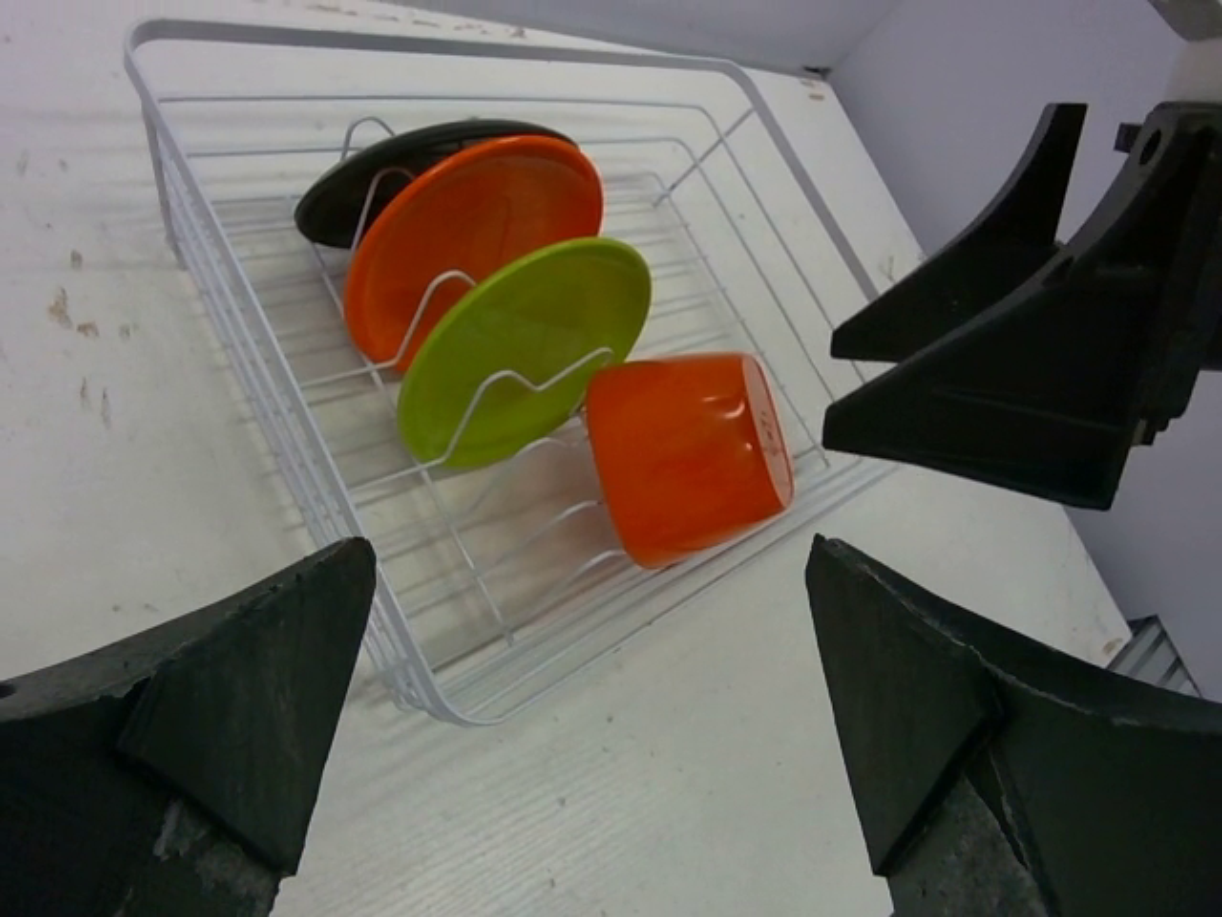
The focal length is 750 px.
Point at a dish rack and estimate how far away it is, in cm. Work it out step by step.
Position in the image: (510, 587)
Opposite edges: (409, 38), (685, 600)
Span in the image = √((685 - 409)² + (600 - 38)²) = 626 px
Physical span ≈ 34.4 cm
Depth = focal length · physical span / span in the image = 750 · 34.4 / 626 = 41.2 cm
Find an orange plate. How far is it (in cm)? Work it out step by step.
Position in the image: (510, 195)
Opposite edges: (346, 303), (584, 158)
Span in the image = √((584 - 346)² + (303 - 158)²) = 279 px
Physical span ≈ 13.2 cm
Depth = focal length · physical span / span in the image = 750 · 13.2 / 279 = 35.5 cm
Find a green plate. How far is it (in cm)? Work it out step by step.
Position in the image: (566, 300)
Opposite edges: (416, 456), (626, 245)
Span in the image = √((626 - 416)² + (456 - 245)²) = 298 px
Physical span ≈ 14.3 cm
Depth = focal length · physical span / span in the image = 750 · 14.3 / 298 = 36.0 cm
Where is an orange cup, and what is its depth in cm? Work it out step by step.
Position in the image: (684, 428)
Opposite edges: (664, 360), (715, 544)
Span in the image = √((715 - 664)² + (544 - 360)²) = 191 px
Physical span ≈ 9.3 cm
Depth = focal length · physical span / span in the image = 750 · 9.3 / 191 = 36.5 cm
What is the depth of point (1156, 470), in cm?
76.0
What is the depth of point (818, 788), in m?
0.466
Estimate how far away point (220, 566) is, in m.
0.331
